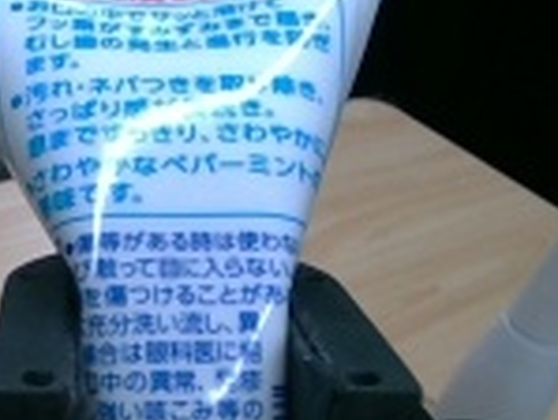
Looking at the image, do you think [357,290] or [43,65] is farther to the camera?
[357,290]

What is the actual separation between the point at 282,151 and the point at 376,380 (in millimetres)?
28

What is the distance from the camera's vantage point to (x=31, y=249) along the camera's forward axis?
418 millimetres

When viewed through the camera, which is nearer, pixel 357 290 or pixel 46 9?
pixel 46 9

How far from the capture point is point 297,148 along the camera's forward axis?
0.313 feet

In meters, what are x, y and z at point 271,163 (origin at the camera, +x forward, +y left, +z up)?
(0.094, 0.001, 0.005)

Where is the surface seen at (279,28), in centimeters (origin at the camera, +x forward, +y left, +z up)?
(9.9, 0.1, 2.1)

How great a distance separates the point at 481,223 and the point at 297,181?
1.494ft

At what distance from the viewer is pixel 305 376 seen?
0.086 meters

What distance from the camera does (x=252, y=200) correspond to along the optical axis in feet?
0.302

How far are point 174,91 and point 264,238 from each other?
0.77 inches

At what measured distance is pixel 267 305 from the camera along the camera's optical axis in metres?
0.090

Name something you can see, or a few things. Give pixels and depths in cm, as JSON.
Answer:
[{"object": "tube", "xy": [166, 181], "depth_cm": 9.0}]

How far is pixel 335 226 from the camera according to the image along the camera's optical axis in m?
0.499

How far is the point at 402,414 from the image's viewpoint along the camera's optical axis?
3.16 inches

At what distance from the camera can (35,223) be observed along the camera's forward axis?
437mm
